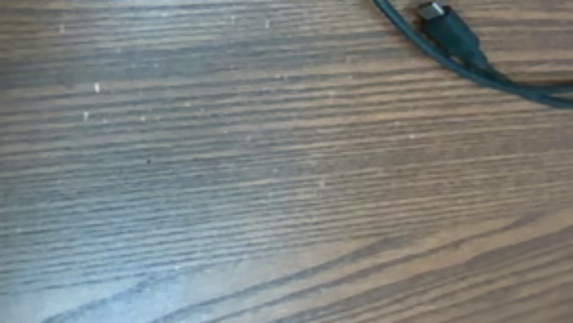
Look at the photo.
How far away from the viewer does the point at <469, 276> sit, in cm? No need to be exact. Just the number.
30
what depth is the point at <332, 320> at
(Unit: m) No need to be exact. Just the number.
0.28
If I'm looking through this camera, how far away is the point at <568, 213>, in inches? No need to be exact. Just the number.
12
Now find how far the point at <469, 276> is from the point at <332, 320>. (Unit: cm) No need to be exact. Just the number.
7
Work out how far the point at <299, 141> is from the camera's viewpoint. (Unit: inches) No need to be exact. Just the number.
10
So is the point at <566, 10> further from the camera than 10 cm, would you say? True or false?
true
